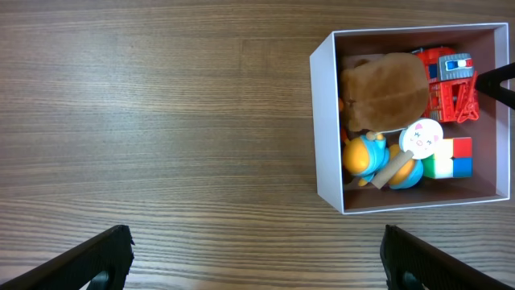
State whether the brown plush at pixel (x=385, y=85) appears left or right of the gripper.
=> It's right for the brown plush at pixel (x=385, y=85).
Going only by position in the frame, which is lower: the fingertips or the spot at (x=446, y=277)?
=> The spot at (x=446, y=277) is lower in the frame.
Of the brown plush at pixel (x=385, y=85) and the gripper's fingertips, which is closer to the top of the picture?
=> The brown plush at pixel (x=385, y=85) is nearer the top of the picture than the gripper's fingertips.
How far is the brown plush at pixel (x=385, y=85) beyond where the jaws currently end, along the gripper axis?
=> The brown plush at pixel (x=385, y=85) is 21.5 centimetres ahead.
